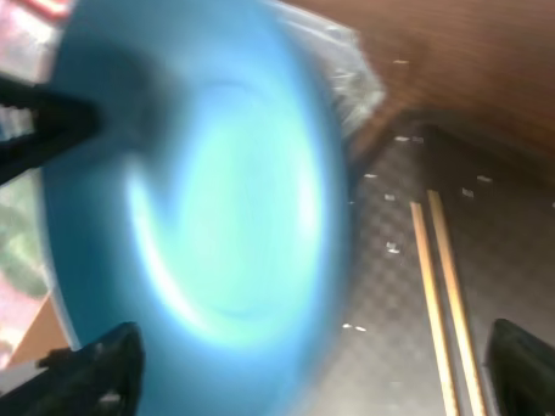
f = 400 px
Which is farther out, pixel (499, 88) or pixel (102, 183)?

Pixel (499, 88) is more distant.

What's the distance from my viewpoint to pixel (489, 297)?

Approximately 317 mm.

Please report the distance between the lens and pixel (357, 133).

472 mm.

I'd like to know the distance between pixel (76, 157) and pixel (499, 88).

Around 376 mm.

